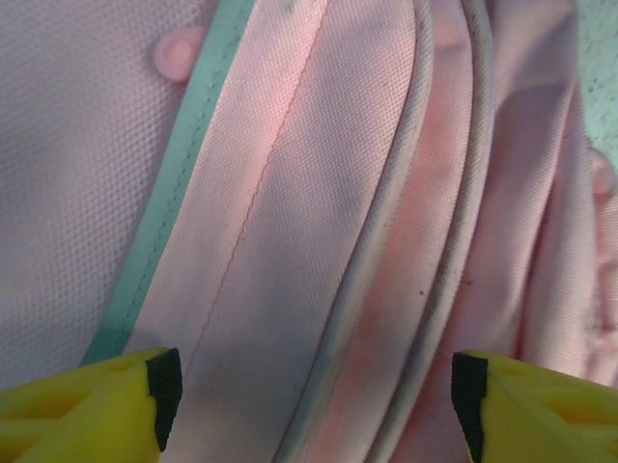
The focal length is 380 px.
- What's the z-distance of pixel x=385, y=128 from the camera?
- Approximately 9.3 centimeters.
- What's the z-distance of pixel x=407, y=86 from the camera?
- Approximately 9.4 centimeters.
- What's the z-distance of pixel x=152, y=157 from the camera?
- Approximately 9.7 centimeters.
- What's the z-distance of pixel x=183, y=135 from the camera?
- Approximately 9.5 centimeters.
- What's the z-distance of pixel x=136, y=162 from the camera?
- Approximately 9.7 centimeters.
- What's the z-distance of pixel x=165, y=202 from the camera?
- Approximately 9.5 centimeters.
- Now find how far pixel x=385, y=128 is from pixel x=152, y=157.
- It comes to 6.0 centimeters.
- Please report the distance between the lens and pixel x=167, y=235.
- The depth is 9.5 centimeters.
